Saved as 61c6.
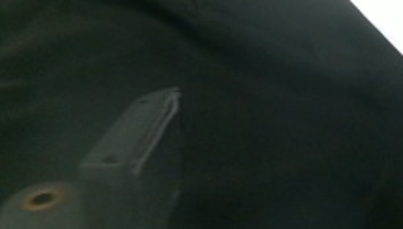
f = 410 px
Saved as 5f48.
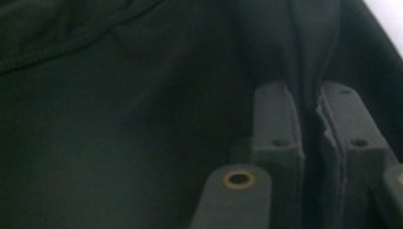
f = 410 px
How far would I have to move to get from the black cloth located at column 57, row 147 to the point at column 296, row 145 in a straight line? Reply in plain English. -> I'd say 9.0 cm.
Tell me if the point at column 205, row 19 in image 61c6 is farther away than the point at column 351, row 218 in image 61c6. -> yes
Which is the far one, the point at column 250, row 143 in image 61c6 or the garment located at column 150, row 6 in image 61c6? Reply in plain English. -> The more distant is the garment located at column 150, row 6 in image 61c6.
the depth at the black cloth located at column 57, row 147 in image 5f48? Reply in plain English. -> About 14.1 cm from the camera.
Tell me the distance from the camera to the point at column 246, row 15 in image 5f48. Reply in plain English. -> About 14.4 cm.
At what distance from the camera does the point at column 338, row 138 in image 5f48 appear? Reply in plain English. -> Its depth is about 7.9 cm.
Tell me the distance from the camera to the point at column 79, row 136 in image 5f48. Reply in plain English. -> The camera is 14.2 cm from the point at column 79, row 136 in image 5f48.
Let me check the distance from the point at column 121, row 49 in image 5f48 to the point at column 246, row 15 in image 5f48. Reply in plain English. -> It's about 5.4 cm.
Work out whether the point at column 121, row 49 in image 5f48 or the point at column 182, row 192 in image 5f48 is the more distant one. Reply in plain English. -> That's the point at column 121, row 49 in image 5f48.
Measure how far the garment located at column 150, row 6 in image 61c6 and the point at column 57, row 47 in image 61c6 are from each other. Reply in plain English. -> 4.5 cm or so.
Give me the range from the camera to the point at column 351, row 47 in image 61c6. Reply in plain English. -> Estimated at 16.8 cm.
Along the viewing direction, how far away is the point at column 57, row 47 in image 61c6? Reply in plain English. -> The camera is 19.1 cm from the point at column 57, row 47 in image 61c6.
